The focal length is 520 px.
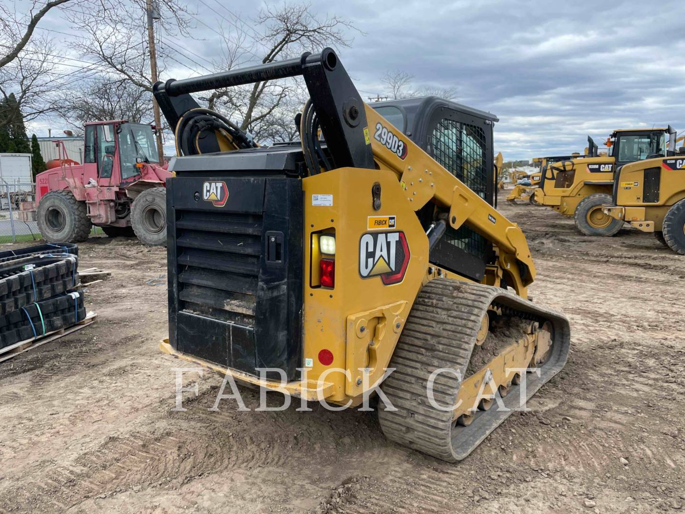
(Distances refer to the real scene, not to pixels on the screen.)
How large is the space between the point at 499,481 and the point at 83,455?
2.52 meters

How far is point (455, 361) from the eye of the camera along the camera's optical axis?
9.46 feet

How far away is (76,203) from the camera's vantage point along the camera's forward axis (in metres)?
13.1

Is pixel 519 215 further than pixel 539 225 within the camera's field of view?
Yes

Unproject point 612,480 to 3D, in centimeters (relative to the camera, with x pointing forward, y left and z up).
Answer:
(300, -155, -129)

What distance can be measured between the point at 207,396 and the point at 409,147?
2489 millimetres

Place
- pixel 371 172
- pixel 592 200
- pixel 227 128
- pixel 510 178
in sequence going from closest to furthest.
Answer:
pixel 371 172 → pixel 227 128 → pixel 592 200 → pixel 510 178

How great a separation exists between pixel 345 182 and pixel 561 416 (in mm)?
2567

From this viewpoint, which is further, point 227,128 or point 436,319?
point 227,128

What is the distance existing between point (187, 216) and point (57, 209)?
11916 millimetres

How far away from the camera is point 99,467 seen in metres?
3.10

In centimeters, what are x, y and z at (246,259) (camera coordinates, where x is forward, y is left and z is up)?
(284, 53, -1)

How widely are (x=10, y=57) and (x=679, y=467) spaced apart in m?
14.7

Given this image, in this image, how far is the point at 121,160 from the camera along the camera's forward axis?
12.7m

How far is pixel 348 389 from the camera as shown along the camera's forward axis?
262 centimetres

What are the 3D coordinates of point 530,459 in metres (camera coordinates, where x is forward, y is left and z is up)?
(3.21, -1.16, -1.25)

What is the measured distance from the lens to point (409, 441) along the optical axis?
3059 mm

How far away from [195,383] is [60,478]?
4.65ft

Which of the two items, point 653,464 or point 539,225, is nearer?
point 653,464

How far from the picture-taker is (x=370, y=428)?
11.7 feet

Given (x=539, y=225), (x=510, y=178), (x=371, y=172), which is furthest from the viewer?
(x=510, y=178)

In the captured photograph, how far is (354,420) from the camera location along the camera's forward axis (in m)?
3.67

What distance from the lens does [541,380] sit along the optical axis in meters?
4.30
